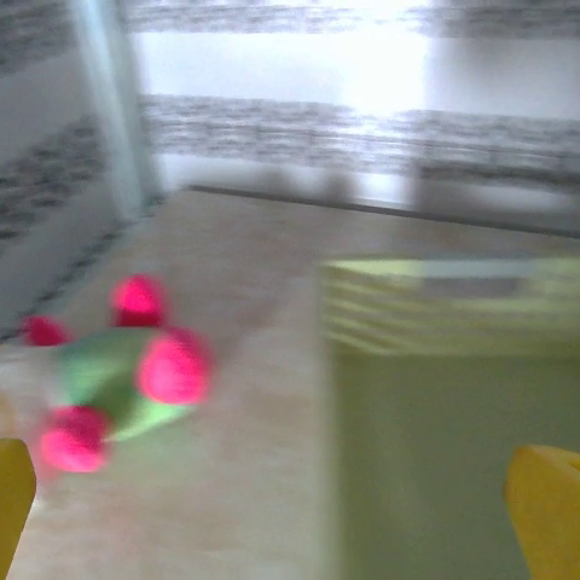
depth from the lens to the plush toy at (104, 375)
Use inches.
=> It's 10.7 inches away.
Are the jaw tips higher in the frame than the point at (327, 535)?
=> Yes.
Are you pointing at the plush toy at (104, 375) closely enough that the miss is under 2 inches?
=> no
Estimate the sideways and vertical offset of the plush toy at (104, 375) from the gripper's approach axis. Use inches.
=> Shift 3.7 inches to the left and 3.5 inches down.
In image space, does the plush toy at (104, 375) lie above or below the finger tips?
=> The plush toy at (104, 375) appears above the finger tips in the photo.
